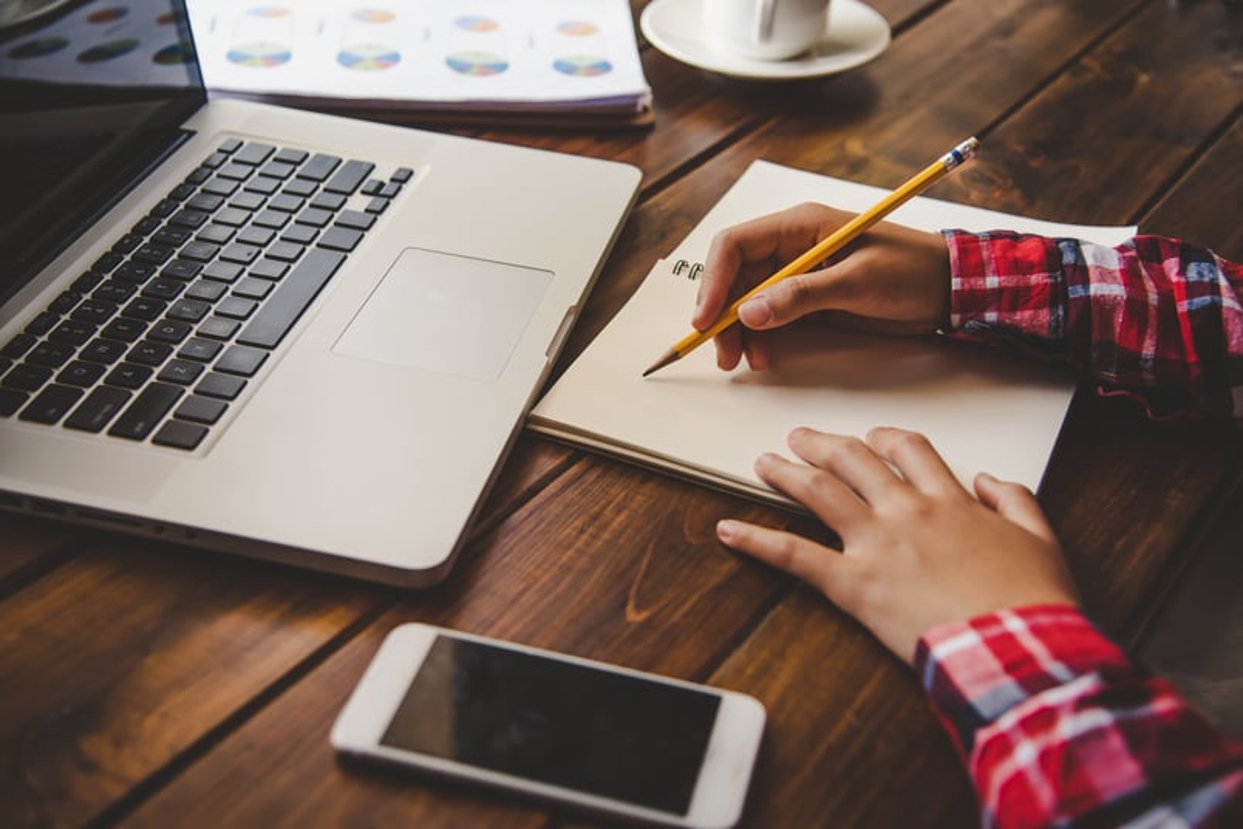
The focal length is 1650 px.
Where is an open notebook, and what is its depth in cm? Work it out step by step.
Location: (806, 384)
Opposite edges: (555, 384), (1065, 370)
Span in the image = √((1065 − 555)² + (384 − 370)²) = 510 px
Actual span ≈ 22.0 cm
Distance = focal length × actual span / span in the image = 1650 × 22.0 / 510 = 71.2 cm
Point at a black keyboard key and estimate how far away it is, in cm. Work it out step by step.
Location: (291, 299)
Opposite edges: (251, 344), (334, 251)
Span in the image = √((334 − 251)² + (344 − 251)²) = 125 px
Actual span ≈ 5.4 cm
Distance = focal length × actual span / span in the image = 1650 × 5.4 / 125 = 71.3 cm
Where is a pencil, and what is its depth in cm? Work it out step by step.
Location: (826, 246)
Opposite edges: (643, 373), (977, 141)
Span in the image = √((977 − 643)² + (373 − 141)²) = 407 px
Actual span ≈ 17.8 cm
Distance = focal length × actual span / span in the image = 1650 × 17.8 / 407 = 72.2 cm
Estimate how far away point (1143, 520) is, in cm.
67.7
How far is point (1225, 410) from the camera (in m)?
0.721
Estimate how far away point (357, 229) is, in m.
0.762
